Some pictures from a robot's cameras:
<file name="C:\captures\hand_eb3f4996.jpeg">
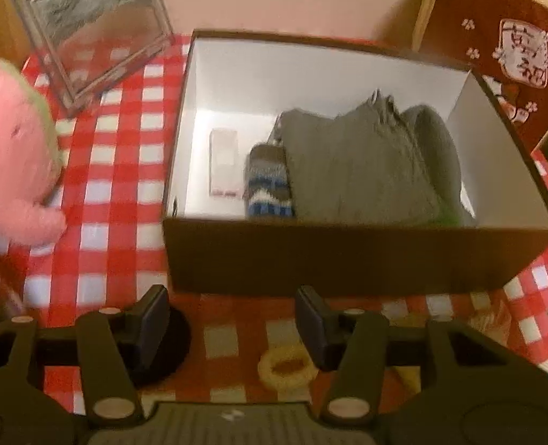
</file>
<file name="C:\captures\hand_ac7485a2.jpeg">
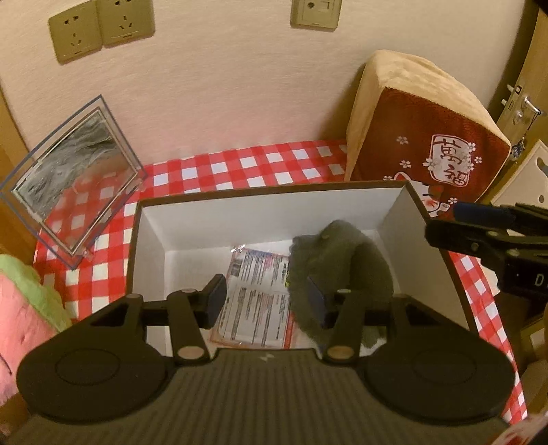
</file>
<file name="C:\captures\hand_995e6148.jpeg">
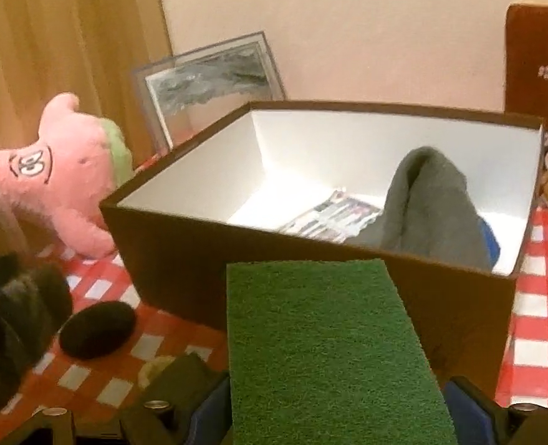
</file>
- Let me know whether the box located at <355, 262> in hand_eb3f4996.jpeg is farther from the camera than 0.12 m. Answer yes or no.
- yes
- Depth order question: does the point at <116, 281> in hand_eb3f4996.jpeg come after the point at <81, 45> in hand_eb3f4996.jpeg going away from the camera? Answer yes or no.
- no
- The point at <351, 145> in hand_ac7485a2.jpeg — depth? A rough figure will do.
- around 0.41 m
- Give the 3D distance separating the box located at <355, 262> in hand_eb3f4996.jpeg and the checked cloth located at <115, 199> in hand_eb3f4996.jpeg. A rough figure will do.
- around 0.24 m
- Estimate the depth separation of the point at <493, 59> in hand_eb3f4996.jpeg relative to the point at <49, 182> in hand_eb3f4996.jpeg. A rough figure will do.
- around 0.10 m
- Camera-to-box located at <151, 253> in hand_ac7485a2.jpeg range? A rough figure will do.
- around 0.28 m
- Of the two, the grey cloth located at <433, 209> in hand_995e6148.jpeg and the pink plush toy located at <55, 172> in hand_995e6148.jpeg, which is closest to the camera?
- the grey cloth
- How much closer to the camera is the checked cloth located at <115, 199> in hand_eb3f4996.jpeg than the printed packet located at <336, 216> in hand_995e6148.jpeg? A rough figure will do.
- 0.13 m
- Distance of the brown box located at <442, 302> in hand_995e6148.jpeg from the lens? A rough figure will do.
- around 0.25 m
